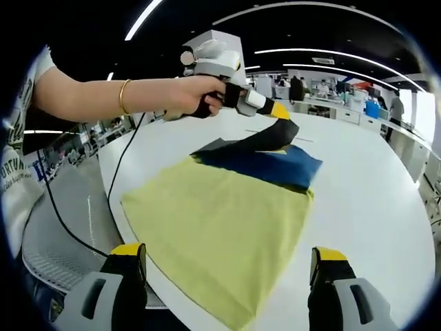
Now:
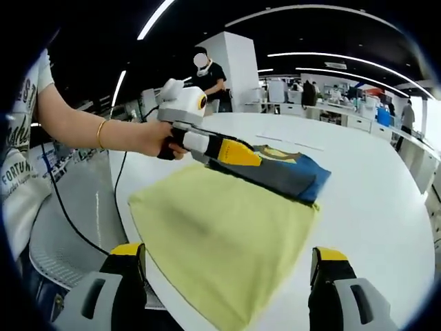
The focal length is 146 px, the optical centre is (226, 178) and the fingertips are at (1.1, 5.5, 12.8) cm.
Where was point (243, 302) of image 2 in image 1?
[247, 294]
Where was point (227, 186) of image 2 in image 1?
[219, 179]
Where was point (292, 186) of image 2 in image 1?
[285, 176]
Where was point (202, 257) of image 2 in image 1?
[200, 251]
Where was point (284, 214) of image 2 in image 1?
[279, 202]
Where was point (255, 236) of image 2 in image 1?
[252, 226]
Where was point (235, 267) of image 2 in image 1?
[234, 259]
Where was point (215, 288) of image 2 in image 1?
[216, 282]
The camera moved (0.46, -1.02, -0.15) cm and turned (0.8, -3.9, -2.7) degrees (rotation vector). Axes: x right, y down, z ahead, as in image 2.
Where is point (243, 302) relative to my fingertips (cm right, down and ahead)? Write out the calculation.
Same point in image 1: (247, 294)
Lens distortion: too large to triangulate
Depth by eye ≈ 11.8 cm
Right of the camera ≈ 1.9 cm
Down from the camera ≈ 13.9 cm
Offset = (right, down, depth) - fingertips = (1.9, 13.9, 11.8) - (1.1, 5.5, 12.8) = (0.8, 8.4, -1.0) cm
Between the fingers? no
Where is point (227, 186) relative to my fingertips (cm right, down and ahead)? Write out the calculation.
Same point in image 1: (219, 179)
Lens distortion: small
With the camera's turn undone = (219, 179) rotated by (-0.8, 3.9, 2.7) degrees = (229, 181)
Shift in y = 181 - 186 = -5 px, too small to triangulate
Depth by eye ≈ 30.5 cm
Right of the camera ≈ 0.3 cm
Down from the camera ≈ 1.8 cm
Offset = (right, down, depth) - fingertips = (0.3, 1.8, 30.5) - (1.1, 5.5, 12.8) = (-0.8, -3.7, 17.7) cm
Between the fingers? no
